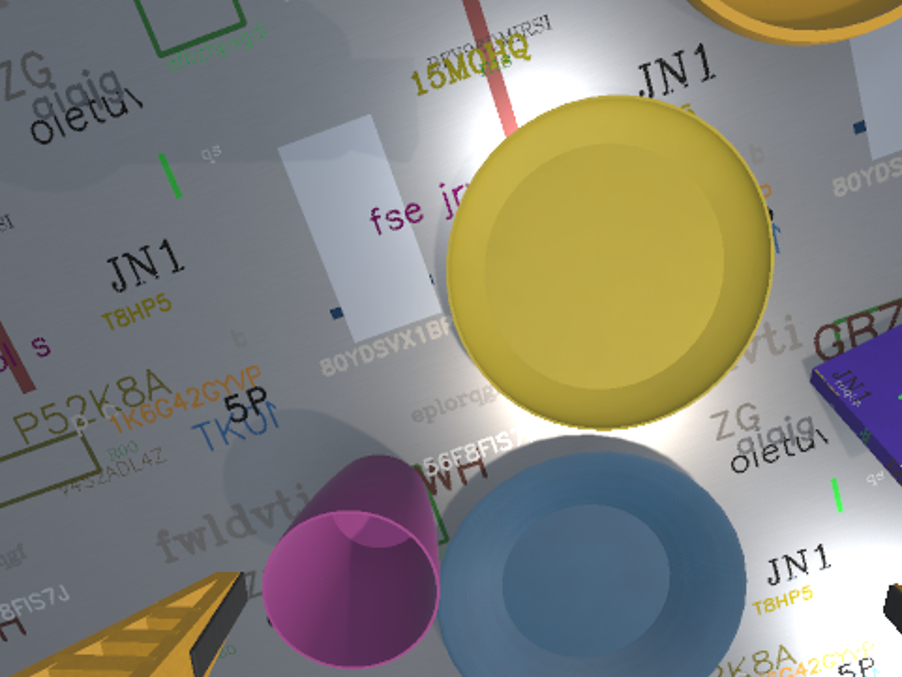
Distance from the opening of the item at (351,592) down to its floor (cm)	9.6
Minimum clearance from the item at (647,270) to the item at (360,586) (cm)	6.7
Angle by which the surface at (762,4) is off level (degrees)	31
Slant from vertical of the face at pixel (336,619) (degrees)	4
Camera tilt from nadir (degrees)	8
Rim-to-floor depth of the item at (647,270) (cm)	1.5
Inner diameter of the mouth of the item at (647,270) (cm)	17.1
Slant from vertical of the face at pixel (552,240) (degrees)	90
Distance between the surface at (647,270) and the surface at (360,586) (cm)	23.4
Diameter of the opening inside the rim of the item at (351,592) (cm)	7.5
